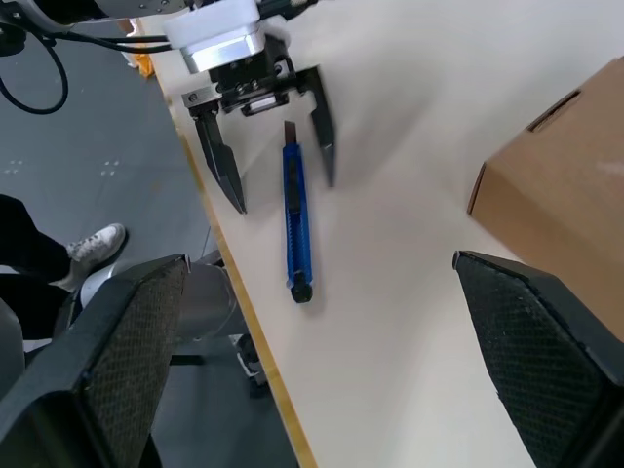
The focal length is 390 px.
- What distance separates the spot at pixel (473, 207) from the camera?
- 22cm
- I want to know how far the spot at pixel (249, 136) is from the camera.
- 29cm
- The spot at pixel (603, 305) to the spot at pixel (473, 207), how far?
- 8cm
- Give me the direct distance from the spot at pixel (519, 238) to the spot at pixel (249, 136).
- 20cm
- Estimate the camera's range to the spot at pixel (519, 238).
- 20cm
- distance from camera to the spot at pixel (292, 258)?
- 23cm
